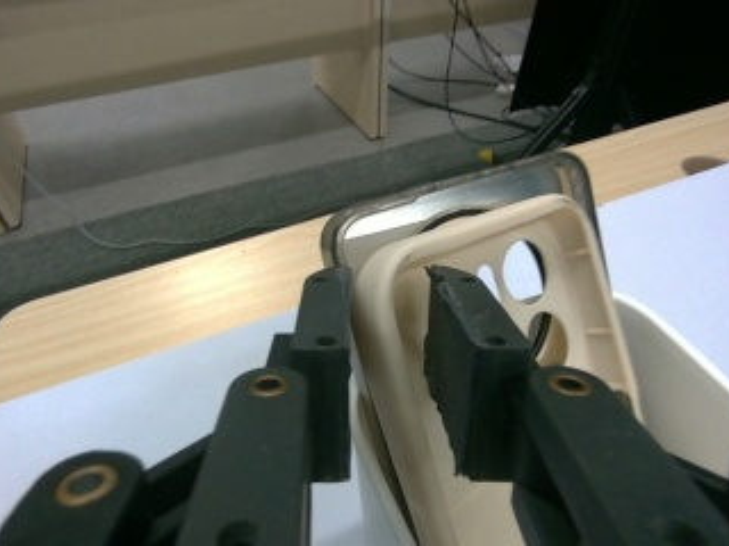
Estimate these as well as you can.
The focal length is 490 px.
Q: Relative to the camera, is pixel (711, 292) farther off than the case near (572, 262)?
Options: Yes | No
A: Yes
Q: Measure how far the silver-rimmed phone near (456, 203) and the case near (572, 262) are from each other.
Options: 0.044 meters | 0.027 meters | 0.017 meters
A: 0.044 meters
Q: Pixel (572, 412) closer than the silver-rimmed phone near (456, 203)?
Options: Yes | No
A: Yes
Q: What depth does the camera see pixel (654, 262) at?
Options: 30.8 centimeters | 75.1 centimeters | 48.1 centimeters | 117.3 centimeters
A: 30.8 centimeters
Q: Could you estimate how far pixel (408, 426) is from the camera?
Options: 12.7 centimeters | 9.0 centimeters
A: 9.0 centimeters
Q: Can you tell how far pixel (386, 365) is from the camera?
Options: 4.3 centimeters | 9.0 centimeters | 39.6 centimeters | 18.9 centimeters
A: 9.0 centimeters
